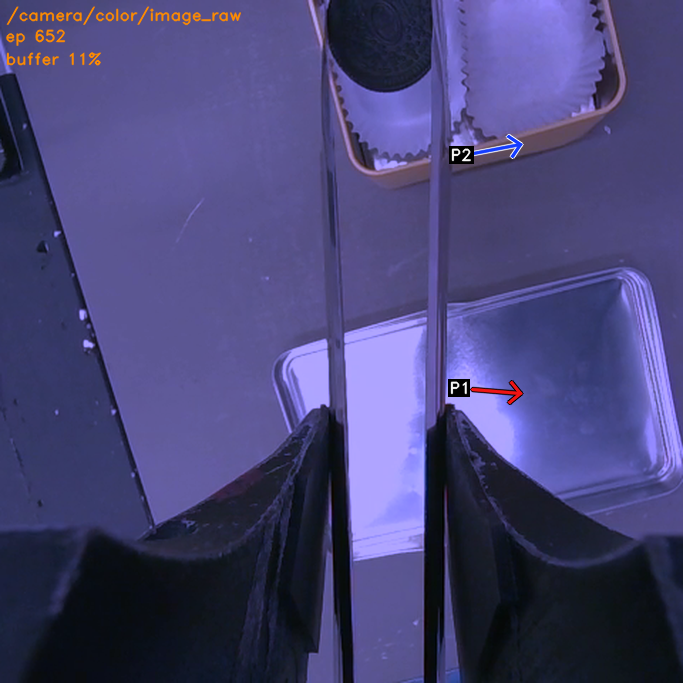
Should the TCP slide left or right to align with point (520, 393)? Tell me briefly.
From what I can see, right.
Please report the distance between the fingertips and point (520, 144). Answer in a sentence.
The gap is 15.1cm.
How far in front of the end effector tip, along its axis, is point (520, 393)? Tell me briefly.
Around 8.7cm forward.
